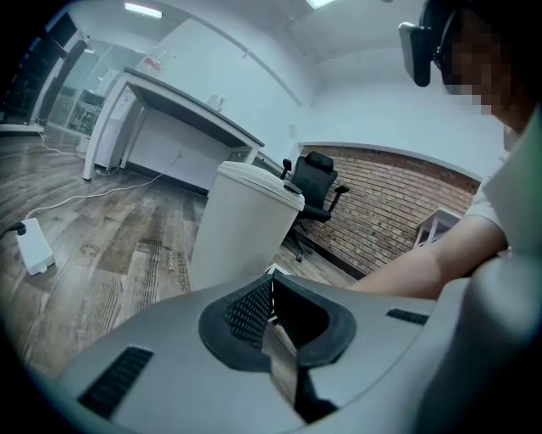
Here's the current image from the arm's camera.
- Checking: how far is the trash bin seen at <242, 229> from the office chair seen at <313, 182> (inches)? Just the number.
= 52.1
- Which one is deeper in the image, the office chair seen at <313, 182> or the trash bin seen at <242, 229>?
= office chair
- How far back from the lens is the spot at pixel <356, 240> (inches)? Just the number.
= 46.6
